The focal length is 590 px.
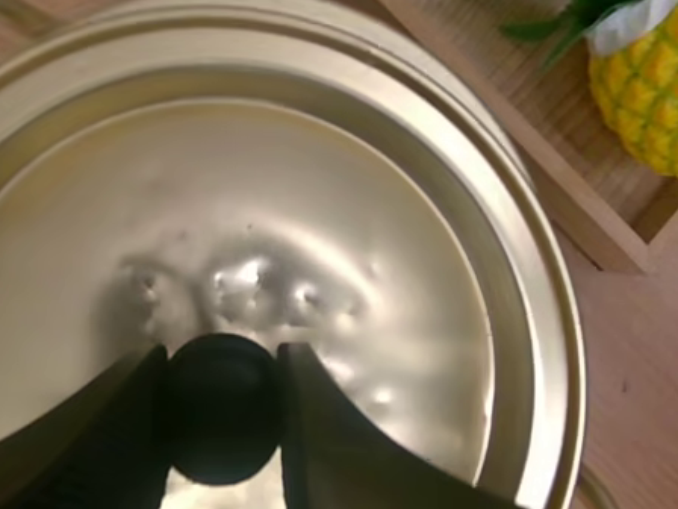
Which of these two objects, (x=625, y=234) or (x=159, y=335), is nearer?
(x=159, y=335)

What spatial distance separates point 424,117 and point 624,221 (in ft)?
0.353

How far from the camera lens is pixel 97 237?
142 mm

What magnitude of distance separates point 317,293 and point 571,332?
0.065 metres

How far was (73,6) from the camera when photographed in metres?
0.188

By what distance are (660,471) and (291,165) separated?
0.211 m

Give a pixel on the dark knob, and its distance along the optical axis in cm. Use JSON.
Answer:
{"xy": [223, 412], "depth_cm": 11.9}

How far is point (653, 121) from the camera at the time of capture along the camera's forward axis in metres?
0.193

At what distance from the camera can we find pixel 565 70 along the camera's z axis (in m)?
0.225

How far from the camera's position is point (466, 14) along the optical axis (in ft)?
0.703

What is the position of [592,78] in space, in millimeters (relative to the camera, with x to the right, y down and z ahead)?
(87, -61, 207)

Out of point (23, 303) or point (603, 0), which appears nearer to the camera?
point (23, 303)

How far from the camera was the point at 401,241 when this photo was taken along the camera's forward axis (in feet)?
0.512

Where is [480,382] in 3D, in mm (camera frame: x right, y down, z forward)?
(37, 34, 160)

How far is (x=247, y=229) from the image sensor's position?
0.489 ft

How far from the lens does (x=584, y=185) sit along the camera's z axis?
0.212 m

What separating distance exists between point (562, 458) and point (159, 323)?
10.7 cm

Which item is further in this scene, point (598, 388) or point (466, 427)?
point (598, 388)
